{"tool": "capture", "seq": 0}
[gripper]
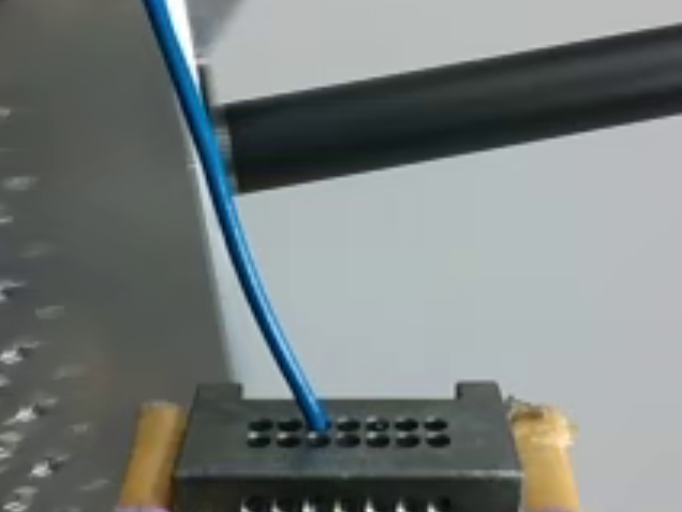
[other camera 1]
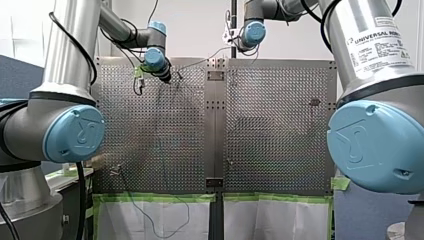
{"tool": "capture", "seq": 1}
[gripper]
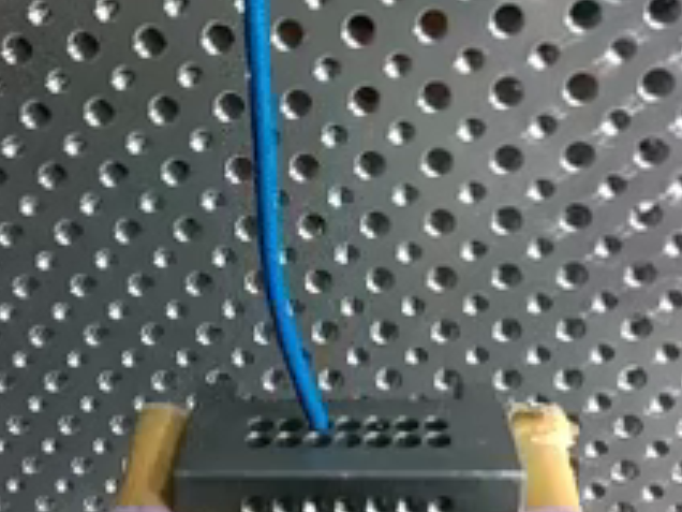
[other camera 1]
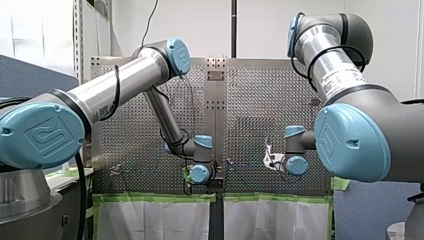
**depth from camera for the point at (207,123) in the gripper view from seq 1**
11.5 in

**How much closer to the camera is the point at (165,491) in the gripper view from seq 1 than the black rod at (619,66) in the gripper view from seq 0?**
8.1 in

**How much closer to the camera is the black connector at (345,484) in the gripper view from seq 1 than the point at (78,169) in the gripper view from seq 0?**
6.5 in

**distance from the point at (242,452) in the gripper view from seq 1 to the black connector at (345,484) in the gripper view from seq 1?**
0.5 in

